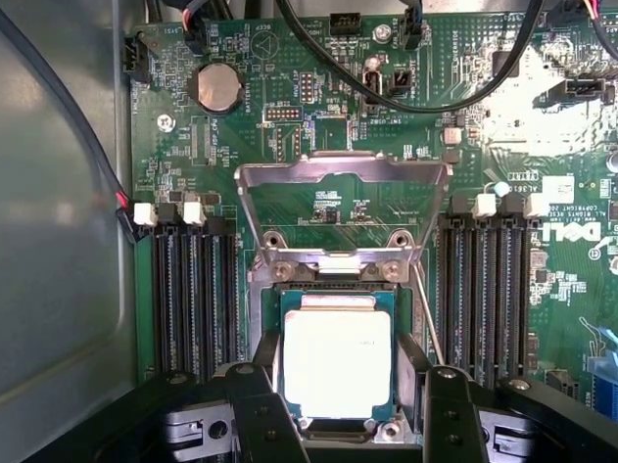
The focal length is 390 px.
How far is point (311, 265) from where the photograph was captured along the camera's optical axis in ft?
0.54

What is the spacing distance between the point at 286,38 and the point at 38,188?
113 mm

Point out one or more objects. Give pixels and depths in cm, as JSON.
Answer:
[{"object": "cpu", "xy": [338, 359], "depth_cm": 14.6}, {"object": "green motherboard", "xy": [288, 94], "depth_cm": 16.7}]

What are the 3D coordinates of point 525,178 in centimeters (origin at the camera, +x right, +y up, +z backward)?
(9.2, 2.3, -16.4)

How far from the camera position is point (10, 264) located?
10.8 cm

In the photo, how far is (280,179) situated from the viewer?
11.4cm

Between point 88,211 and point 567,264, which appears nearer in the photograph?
point 88,211

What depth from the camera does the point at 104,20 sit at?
0.15m

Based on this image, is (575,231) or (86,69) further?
(575,231)

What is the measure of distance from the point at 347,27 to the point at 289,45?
1.01 inches

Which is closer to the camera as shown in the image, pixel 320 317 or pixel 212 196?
pixel 320 317

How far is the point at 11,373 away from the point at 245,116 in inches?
4.85

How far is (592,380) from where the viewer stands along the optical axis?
0.17 m

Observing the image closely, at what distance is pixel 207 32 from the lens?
6.63 inches

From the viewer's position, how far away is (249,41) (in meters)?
0.17

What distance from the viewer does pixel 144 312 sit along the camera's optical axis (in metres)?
0.17

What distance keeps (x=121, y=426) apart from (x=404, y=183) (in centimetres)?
13.4

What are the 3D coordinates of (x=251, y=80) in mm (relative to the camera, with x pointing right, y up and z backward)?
(-25, 66, -168)
